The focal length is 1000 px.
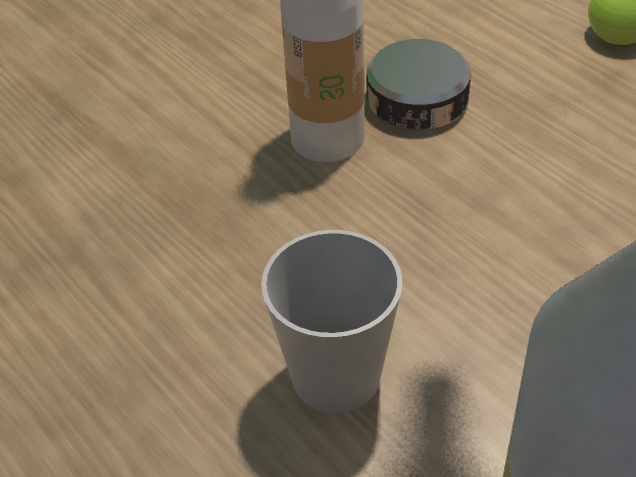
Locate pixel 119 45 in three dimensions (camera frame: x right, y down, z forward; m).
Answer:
(-0.180, -0.176, 0.909)

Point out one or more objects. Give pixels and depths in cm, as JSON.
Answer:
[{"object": "can", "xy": [418, 84], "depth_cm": 79.7}, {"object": "cup", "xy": [333, 300], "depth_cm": 64.2}]

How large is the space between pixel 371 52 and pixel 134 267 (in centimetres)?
30.7

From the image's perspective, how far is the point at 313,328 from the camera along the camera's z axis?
0.653 metres

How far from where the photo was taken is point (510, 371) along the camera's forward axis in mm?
647

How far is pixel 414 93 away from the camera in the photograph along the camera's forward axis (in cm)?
79.0

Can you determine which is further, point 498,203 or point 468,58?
point 468,58

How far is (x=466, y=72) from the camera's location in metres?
0.806

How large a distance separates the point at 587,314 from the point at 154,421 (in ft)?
1.177

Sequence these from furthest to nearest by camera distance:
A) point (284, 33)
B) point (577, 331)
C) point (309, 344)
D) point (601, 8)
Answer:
point (601, 8)
point (284, 33)
point (309, 344)
point (577, 331)

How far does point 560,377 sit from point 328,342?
22.1cm

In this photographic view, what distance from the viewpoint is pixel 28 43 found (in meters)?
0.917

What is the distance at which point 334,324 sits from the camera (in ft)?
2.151

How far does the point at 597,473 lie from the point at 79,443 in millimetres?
367

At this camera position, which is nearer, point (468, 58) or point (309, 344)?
point (309, 344)

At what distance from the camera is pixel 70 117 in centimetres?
84.1

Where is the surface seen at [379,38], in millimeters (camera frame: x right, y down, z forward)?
(55, -181, 900)

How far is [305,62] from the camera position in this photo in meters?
0.724
